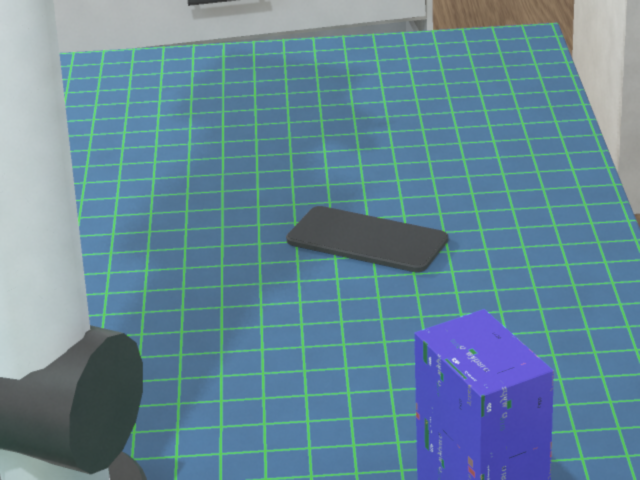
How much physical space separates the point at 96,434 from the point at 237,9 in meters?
1.399

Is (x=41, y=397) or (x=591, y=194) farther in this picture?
(x=591, y=194)

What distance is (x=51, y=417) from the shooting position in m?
1.238

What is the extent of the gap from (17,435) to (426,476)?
31.2 cm

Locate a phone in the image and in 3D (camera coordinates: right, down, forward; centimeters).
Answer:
(368, 238), at (4.8, -0.1, 171.0)

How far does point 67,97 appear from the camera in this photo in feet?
6.655

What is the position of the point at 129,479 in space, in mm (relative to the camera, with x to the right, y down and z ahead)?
(-150, 188, 1363)

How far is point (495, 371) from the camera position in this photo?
4.030 feet

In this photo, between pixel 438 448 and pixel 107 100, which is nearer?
pixel 438 448

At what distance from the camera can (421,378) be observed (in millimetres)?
1287

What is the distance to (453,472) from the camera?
1282 mm

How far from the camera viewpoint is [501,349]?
4.104ft

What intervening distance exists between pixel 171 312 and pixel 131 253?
0.119m

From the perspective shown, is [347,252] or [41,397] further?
[347,252]

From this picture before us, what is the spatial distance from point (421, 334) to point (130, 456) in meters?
0.278

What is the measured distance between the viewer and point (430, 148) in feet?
6.170

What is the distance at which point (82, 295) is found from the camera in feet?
4.118

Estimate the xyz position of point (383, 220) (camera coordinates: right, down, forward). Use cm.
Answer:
(6.4, -2.0, 173.8)
